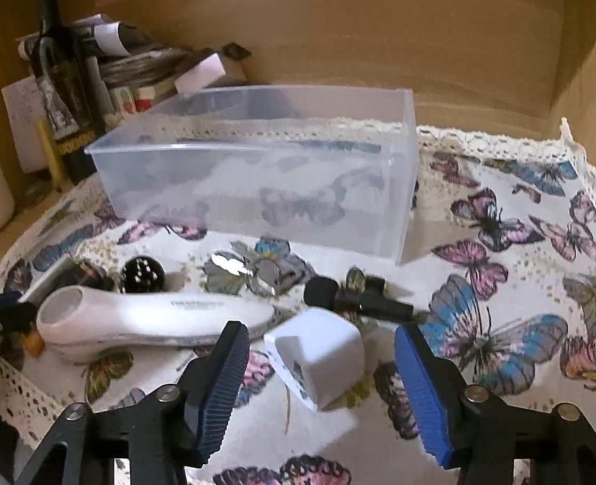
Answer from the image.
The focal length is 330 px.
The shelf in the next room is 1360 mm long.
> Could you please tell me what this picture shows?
A robot gripper is reaching towards several small objects and a clear plastic container on a butterfly-patterned cloth.
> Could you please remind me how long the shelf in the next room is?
The shelf in the next room is 1360 mm long.
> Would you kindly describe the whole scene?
Two dark gripper fingers point at a small white object on a cloth printed with colourful butterflies. Around it are a long white handheld item, a black object and a dark round item with pale dots, with an empty clear plastic container behind them. A dark bottle and a pile of papers stand at the back left, against wooden panels.
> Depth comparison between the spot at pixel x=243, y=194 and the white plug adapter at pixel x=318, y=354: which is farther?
the spot at pixel x=243, y=194
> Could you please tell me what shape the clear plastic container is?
Rectangular, with an open top.
